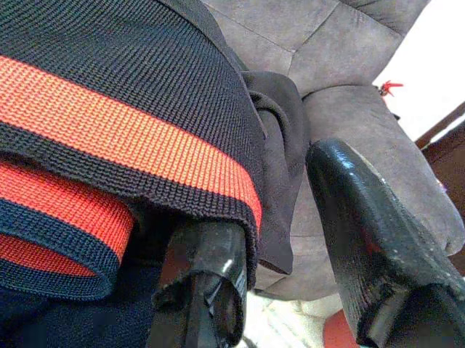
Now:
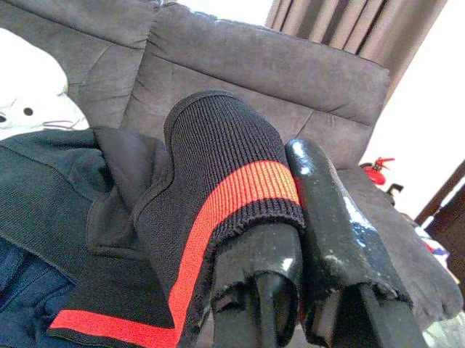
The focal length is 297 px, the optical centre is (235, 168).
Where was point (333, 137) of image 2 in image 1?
[356, 42]
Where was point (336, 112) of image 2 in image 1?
[367, 9]
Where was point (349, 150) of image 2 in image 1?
[369, 62]
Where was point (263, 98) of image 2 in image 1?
out of view
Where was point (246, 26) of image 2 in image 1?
out of view
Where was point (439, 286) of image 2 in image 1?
[449, 224]
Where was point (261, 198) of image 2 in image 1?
moved
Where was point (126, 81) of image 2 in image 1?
out of view
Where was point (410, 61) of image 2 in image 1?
out of view
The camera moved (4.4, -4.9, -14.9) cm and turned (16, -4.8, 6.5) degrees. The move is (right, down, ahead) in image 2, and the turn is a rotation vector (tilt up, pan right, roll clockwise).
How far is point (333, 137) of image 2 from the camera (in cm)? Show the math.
Match in image 1: (356, 42)
Lens distortion: small
Corrected for the turn = (356, 42) rotated by (-16, 4.8, -6.5) degrees = (365, 116)
Parallax in x = 365 - 333 = 32 px
Pixels from centre = 365 - 235 = 130 px
Depth = (focal length × move right - pixels from centre × move ahead) / parallax = (297 × 4.4 - 130 × (-14.9)) / 32 = (1306.8 - (-1937)) / 32 = 3243.8 / 32 = 101.4 cm
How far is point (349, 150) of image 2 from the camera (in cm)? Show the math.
Match in image 1: (369, 62)
Lens distortion: small
Corrected for the turn = (369, 62) rotated by (-16, 4.8, -6.5) degrees = (382, 131)
Parallax in x = 382 - 349 = 33 px
Pixels from centre = 382 - 235 = 147 px
Depth = (focal length × move right - pixels from centre × move ahead) / parallax = (297 × 4.4 - 147 × (-14.9)) / 33 = (1306.8 - (-2190.3)) / 33 = 3497.1 / 33 = 106.0 cm
